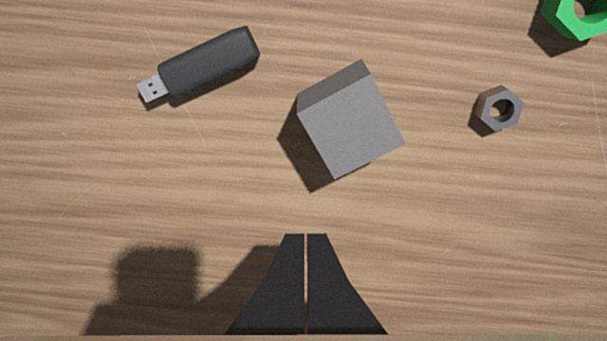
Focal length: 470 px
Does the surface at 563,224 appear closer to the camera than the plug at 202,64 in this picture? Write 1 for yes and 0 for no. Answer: 0
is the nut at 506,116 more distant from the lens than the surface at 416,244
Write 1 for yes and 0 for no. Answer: 0
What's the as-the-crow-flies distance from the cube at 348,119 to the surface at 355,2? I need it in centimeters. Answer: 5.0 centimeters
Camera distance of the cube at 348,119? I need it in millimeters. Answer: 177 millimeters
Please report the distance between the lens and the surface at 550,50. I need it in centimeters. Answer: 19.7 centimeters
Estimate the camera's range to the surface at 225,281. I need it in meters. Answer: 0.244 meters
